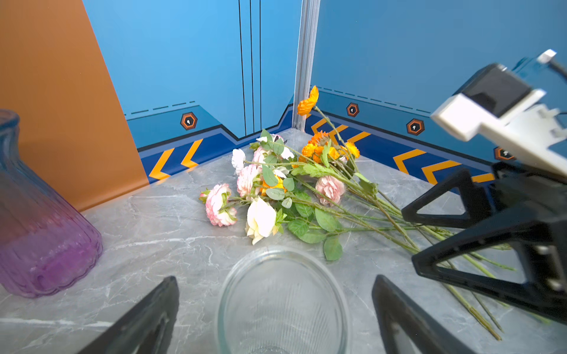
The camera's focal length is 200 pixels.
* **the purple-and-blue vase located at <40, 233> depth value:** 25.6 cm
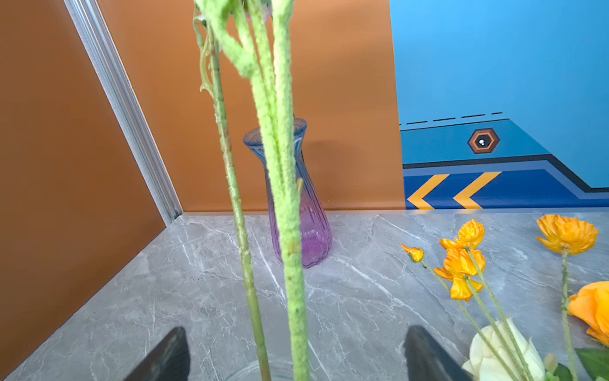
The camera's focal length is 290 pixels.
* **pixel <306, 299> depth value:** 45.1 cm
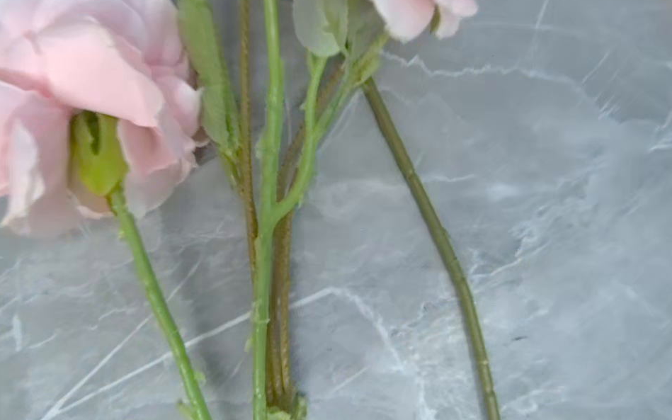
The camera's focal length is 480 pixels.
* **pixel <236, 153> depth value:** 14.7 cm
